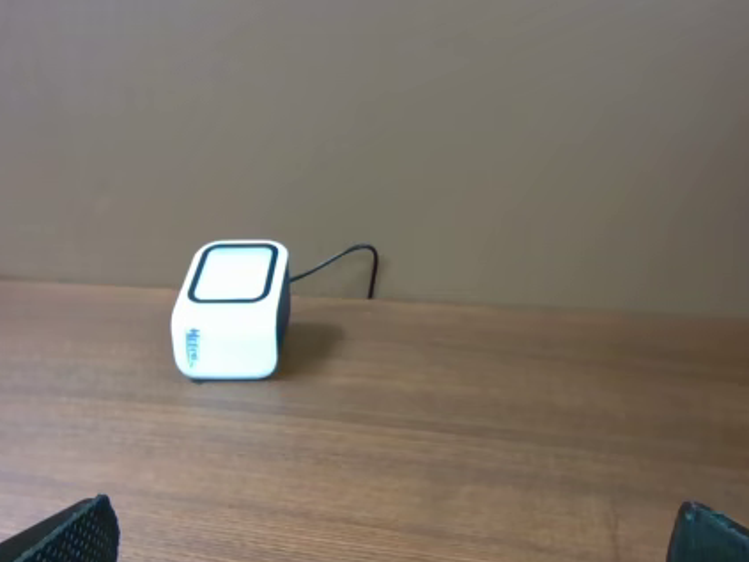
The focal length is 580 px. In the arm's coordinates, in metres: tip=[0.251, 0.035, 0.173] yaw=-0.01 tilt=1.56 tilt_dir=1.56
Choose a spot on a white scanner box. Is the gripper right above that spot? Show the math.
White scanner box: at (231, 309)
Going straight down, the gripper lands: below the picture
Error right in the picture ~ -0.139 m
Error up in the picture ~ 0.365 m
Picture right, in the arm's axes = (cos(yaw), sin(yaw)) = (cos(-0.01), sin(-0.01)) = (1.000, -0.010)
Picture up, in the arm's axes = (-sin(yaw), cos(yaw)) = (0.010, 1.000)
Move = error right * picture right + error up * picture up = -0.139 * (1.000, -0.010) + 0.365 * (0.010, 1.000) = (-0.135, 0.366) m
Target = tip + move = (0.251, 0.035) + (-0.135, 0.366) = (0.116, 0.401) m
Length of the move = sqrt((-0.135)**2 + 0.366**2) = 0.390 m
Lined up (within 0.02 m)? 0.390 >= 0.02, so no
